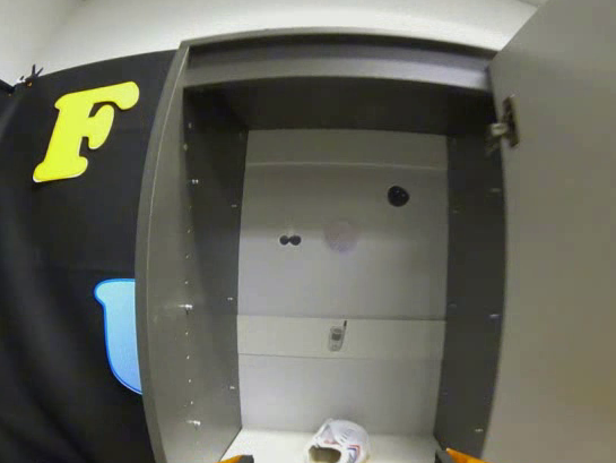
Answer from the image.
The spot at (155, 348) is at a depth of 12.3 inches.
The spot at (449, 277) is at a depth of 21.8 inches.
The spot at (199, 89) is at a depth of 15.6 inches.
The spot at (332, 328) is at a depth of 22.7 inches.
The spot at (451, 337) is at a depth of 19.8 inches.
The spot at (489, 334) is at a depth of 14.1 inches.
